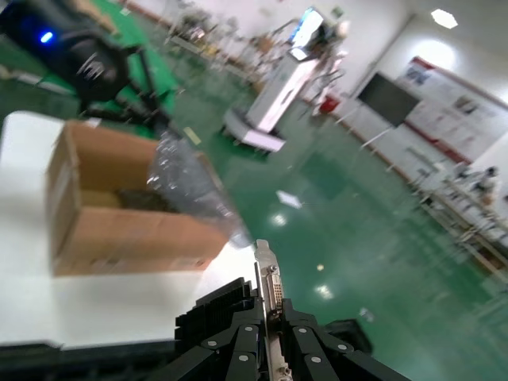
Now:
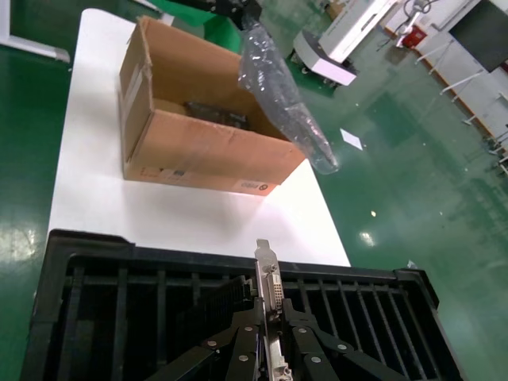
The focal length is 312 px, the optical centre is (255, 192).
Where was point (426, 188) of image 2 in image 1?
[365, 235]
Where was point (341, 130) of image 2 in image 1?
[278, 192]
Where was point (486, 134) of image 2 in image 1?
[406, 179]
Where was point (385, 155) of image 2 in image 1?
[323, 210]
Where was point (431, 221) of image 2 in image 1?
[375, 265]
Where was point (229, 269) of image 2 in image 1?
[165, 353]
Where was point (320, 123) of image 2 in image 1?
[258, 188]
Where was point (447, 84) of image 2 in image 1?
[364, 141]
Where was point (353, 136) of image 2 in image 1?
[291, 196]
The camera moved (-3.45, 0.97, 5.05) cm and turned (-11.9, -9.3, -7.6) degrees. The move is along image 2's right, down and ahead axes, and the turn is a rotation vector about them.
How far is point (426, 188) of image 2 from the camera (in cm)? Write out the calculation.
Match in image 1: (365, 235)
Lens distortion: small
Without the rotation = (365, 235) rotated by (11.9, 9.3, 7.6) degrees = (421, 189)
Parallax in x = 421 − 426 = -5 px, too small to triangulate
Depth by eye ≈ 322.6 cm
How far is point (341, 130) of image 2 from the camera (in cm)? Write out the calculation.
Match in image 1: (278, 192)
Lens distortion: small
Without the rotation = (278, 192) rotated by (11.9, 9.3, 7.6) degrees = (335, 132)
Parallax in x = 335 − 341 = -6 px, too small to triangulate
Depth by eye ≈ 288.8 cm
